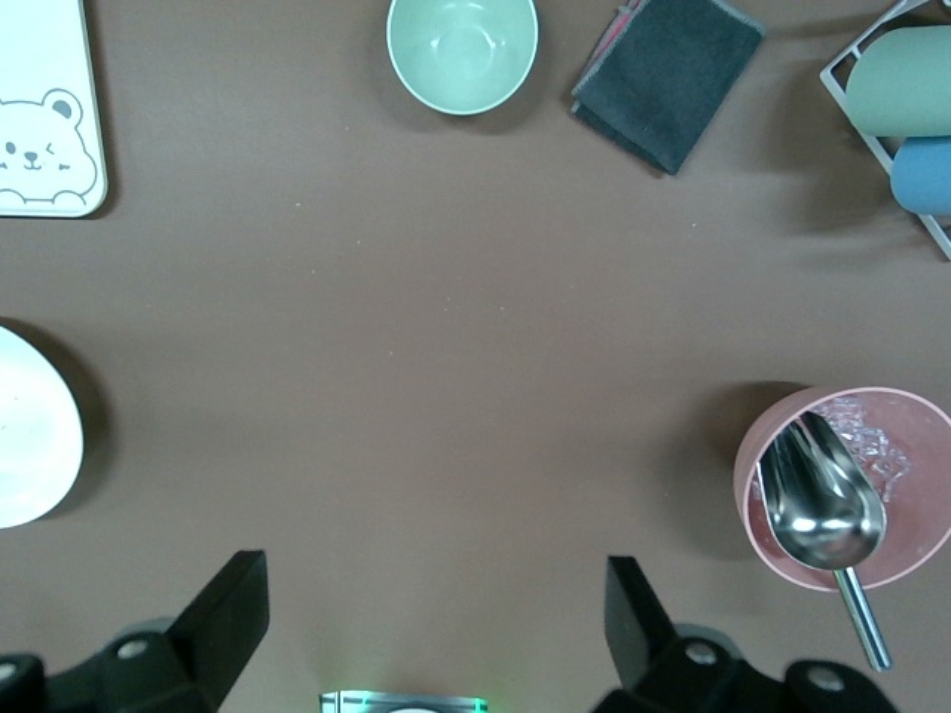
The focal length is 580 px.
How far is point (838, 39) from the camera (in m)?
0.501
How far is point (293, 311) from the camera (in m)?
0.563
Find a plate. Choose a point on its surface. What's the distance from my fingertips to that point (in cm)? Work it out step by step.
Where the fingertips would meet: pixel (441, 568), depth: about 16.4 cm
Plate: pixel (40, 427), depth: about 58.6 cm
Ahead = object depth - fingertip depth = 58.6 - 16.4 = 42.2 cm
Right of the fingertips: about -44.1 cm
Down from the fingertips: about 1.0 cm
Distance = sqrt(ahead^2 + right^2 + down^2) = sqrt(42.2^2 + (-44.1)^2 + 1.0^2) = 61.0 cm
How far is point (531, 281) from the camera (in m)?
0.554
